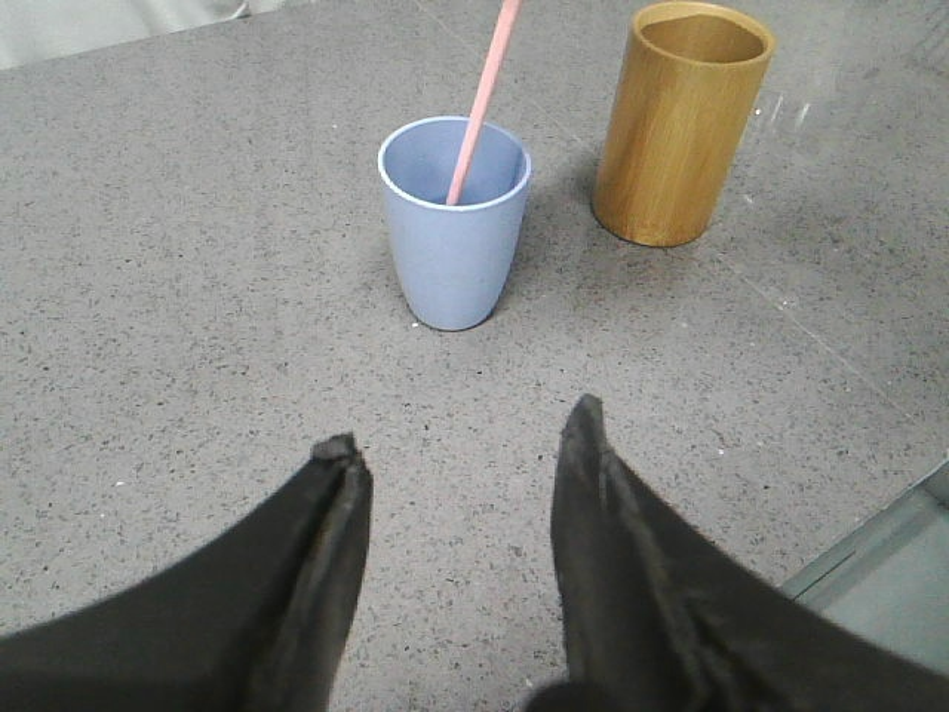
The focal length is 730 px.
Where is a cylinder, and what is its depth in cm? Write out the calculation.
Position in the image: (657, 129)
Edge pixels: (616, 100), (735, 145)
Span in pixels = √((735 - 616)² + (145 - 100)²) = 127 px
Actual span ≈ 7.7 cm
Depth = focal length · actual span / span in pixels = 730 · 7.7 / 127 = 44.3 cm
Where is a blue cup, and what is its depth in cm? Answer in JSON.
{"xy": [452, 251], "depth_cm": 36.9}
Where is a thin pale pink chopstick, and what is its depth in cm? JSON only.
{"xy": [466, 149], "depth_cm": 34.6}
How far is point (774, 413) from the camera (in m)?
0.405
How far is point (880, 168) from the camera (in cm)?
56.4
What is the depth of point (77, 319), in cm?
43.0
